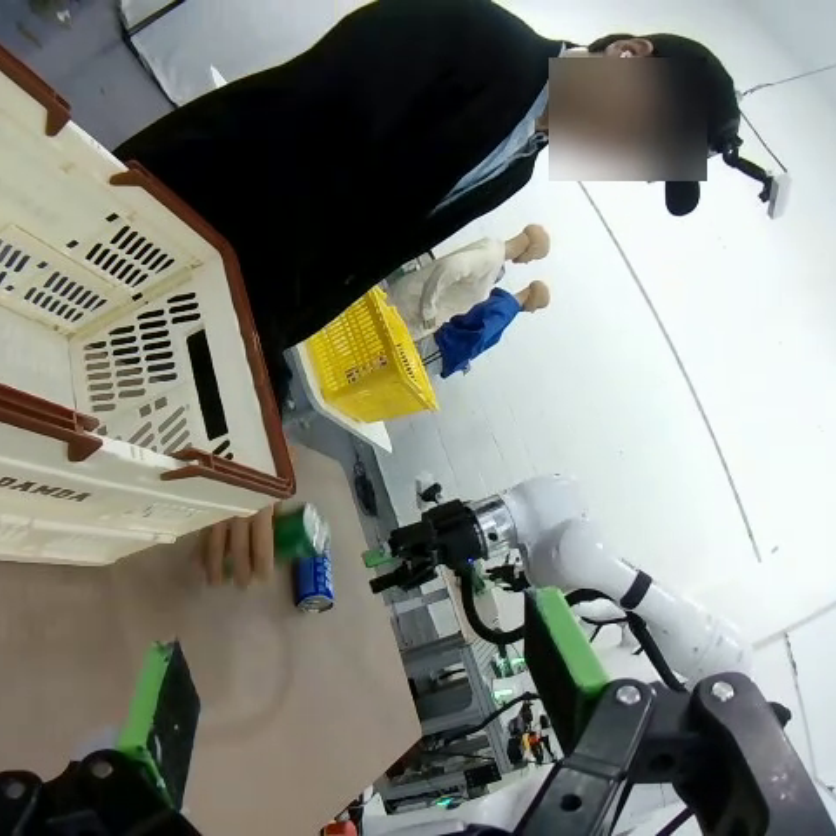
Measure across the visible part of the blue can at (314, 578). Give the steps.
Real size: about 8.6 cm
Edge pixels: (314, 554), (314, 612)
Size in pixels = 612 - 554 = 58 px
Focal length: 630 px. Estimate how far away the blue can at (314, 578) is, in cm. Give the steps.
Depth = focal length * real size / size in pixels = 630 * 8.6 / 58 = 93.4 cm
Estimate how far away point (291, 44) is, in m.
4.042
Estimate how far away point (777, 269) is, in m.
3.638
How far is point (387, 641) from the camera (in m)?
1.169
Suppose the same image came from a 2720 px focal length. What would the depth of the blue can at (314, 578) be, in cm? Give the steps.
Depth = focal length * real size / size in pixels = 2720 * 8.6 / 58 = 403.3 cm
